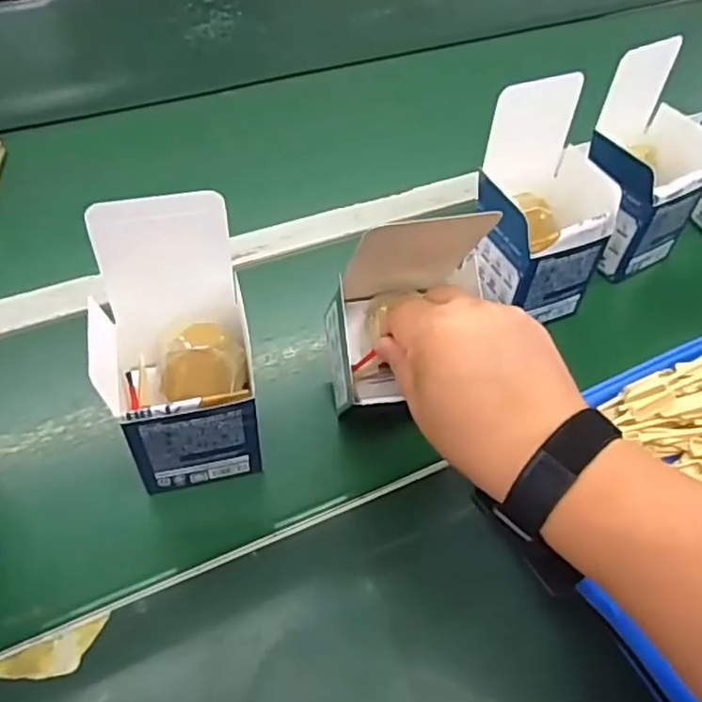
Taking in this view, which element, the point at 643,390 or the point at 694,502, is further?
the point at 643,390

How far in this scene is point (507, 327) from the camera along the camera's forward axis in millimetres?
334

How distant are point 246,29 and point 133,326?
2.066 feet

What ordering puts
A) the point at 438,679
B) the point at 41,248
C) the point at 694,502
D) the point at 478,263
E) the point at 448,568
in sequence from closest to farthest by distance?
the point at 694,502 → the point at 438,679 → the point at 448,568 → the point at 478,263 → the point at 41,248

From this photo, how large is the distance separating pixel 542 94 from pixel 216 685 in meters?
0.462

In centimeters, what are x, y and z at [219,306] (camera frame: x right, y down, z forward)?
(-8.9, -3.0, 44.5)

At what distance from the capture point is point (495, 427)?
32.2cm

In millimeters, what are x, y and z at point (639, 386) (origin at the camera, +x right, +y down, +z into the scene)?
(216, 26, 493)

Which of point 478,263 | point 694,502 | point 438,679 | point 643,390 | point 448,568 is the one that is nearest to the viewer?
point 694,502

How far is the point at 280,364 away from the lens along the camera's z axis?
0.537 meters

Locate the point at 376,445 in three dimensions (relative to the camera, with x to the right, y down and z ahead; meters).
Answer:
(0.019, 0.069, 0.481)

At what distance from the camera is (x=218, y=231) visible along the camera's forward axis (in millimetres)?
405

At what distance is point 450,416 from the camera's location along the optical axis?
33.4 centimetres

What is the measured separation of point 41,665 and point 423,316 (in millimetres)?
296

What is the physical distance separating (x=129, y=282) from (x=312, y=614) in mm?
239

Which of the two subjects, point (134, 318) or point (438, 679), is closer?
point (438, 679)

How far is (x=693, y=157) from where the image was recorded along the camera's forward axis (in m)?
0.586

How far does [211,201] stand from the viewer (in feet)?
1.274

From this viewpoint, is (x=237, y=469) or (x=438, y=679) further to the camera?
(x=237, y=469)

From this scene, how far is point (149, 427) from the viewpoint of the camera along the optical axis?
1.312 ft

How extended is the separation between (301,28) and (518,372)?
0.796 metres

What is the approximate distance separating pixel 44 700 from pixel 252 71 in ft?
2.328

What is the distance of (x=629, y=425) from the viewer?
0.483 meters
